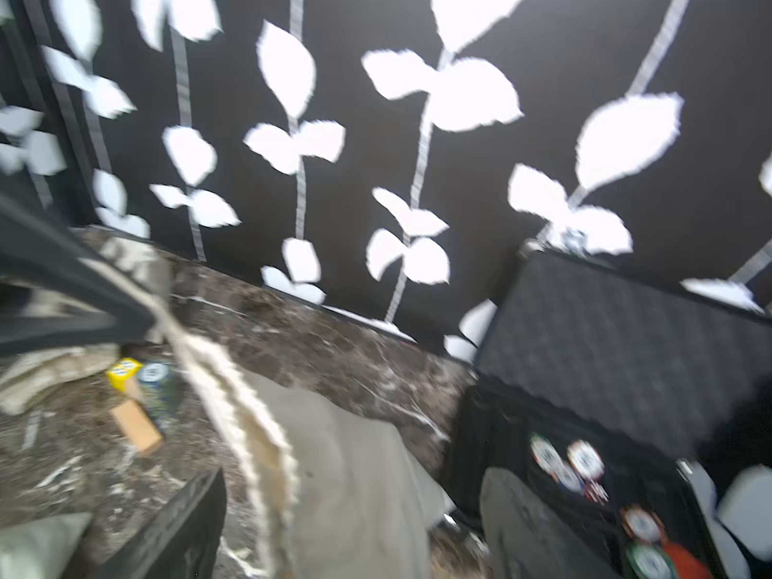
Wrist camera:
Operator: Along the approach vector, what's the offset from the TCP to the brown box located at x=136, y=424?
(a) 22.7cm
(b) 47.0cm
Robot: a
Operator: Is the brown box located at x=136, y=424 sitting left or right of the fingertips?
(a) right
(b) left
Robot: b
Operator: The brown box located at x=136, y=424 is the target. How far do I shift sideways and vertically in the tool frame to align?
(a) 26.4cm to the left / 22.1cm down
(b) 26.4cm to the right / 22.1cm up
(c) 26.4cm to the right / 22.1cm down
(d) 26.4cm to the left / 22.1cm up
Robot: a
